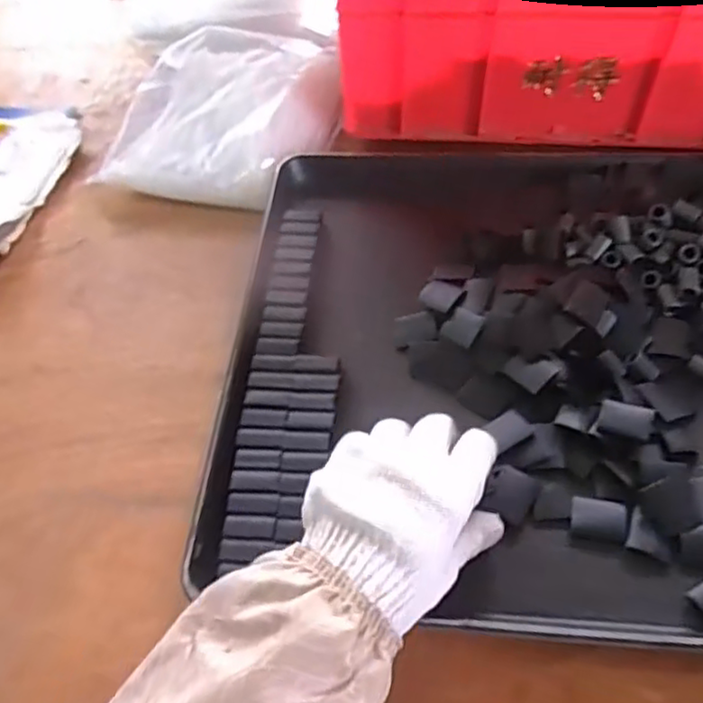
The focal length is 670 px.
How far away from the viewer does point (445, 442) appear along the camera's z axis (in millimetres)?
386

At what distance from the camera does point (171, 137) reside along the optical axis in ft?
2.034

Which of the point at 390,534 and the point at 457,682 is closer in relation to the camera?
the point at 390,534

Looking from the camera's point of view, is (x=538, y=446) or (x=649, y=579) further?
(x=538, y=446)

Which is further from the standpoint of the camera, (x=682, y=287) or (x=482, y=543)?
(x=682, y=287)

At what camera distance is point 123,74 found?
2.463ft

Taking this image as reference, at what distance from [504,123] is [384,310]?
22.6cm

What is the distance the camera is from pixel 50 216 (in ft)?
2.019

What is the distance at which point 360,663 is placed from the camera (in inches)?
11.64

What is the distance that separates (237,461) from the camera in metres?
0.438

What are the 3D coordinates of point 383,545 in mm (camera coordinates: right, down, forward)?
(15, 93, 321)

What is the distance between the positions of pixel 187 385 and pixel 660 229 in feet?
1.228

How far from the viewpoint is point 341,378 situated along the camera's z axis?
477 millimetres

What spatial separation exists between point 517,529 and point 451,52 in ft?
1.253

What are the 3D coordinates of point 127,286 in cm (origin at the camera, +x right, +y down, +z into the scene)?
(-18.9, -5.5, 56.7)

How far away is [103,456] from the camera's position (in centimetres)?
47.2

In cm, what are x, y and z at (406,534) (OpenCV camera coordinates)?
(2.6, 8.7, 31.9)

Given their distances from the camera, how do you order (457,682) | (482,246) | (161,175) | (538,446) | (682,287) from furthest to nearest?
1. (161,175)
2. (482,246)
3. (682,287)
4. (538,446)
5. (457,682)

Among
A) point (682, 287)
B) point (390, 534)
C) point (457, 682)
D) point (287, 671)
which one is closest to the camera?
point (287, 671)

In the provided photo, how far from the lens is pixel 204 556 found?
1.310ft

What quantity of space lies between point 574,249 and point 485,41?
7.21 inches

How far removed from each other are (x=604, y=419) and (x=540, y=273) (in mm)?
119

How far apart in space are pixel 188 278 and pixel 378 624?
0.355 meters
